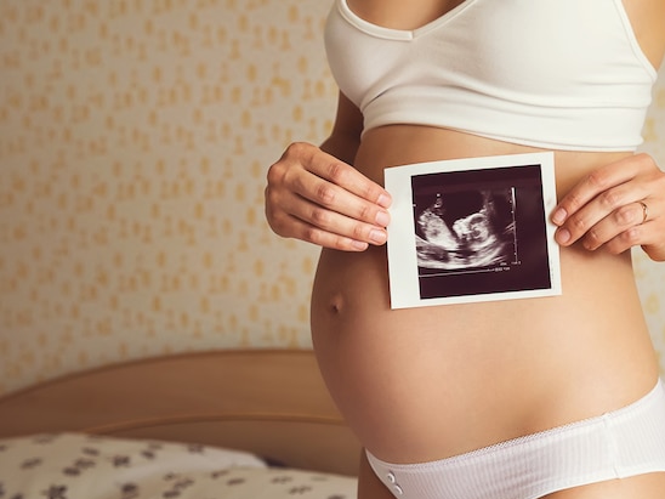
Judging by eye, the white underwear is 106.7 cm from the camera.
The depth at the ultrasound photo is 110.8 cm.
Straight-line distance, the white underwear at (539, 469) to the ultrasound photo at (472, 231): 20.1 cm.
The camera sees the spot at (624, 92) at a depth of 112.2 cm.
From where the picture was taken, the spot at (419, 182) is about 111.6 cm away.
From the lens, the spot at (507, 414) is about 108.3 cm away.
The range from the camera to the spot at (416, 349) is 110.8 cm.
The segment joining the spot at (416, 349) and the spot at (624, 92) has a length of 27.4 cm.
